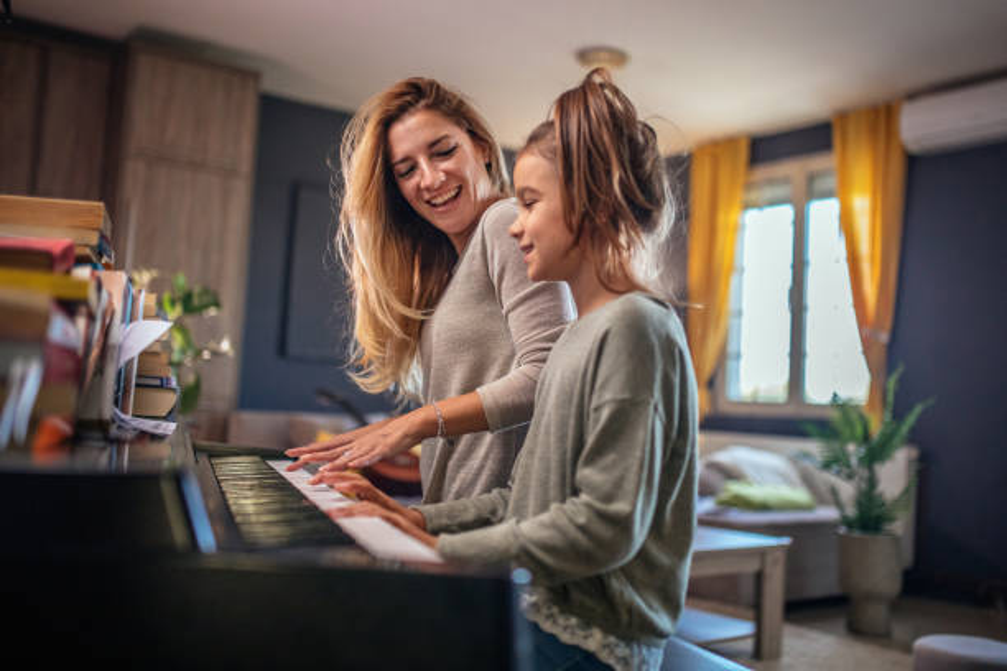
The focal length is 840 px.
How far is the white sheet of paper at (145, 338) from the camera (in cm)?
103.6
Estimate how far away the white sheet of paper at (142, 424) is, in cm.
109.9
